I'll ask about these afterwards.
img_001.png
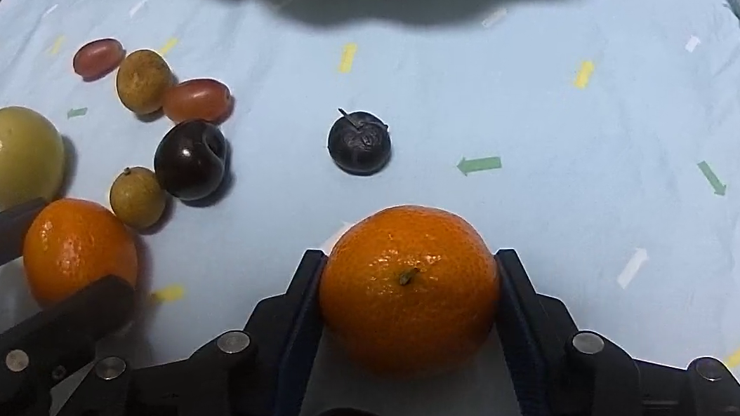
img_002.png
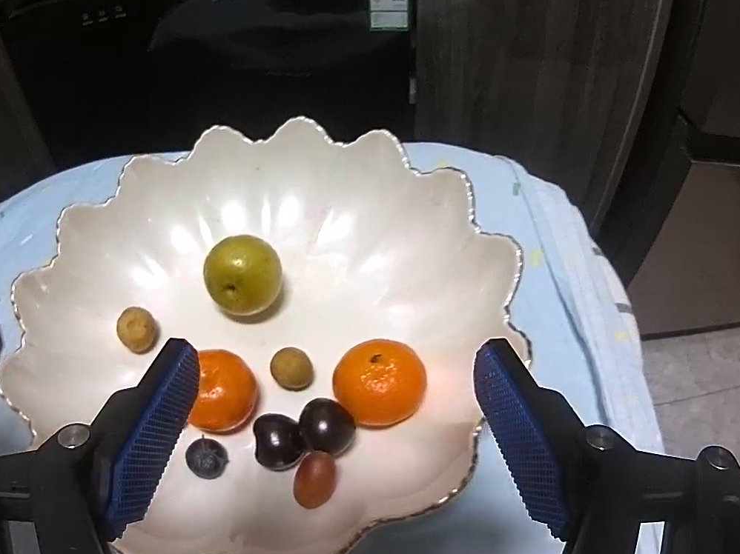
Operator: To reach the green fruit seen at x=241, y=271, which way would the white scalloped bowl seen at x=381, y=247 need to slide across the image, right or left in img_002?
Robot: left
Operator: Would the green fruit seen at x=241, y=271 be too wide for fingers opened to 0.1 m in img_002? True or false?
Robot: false
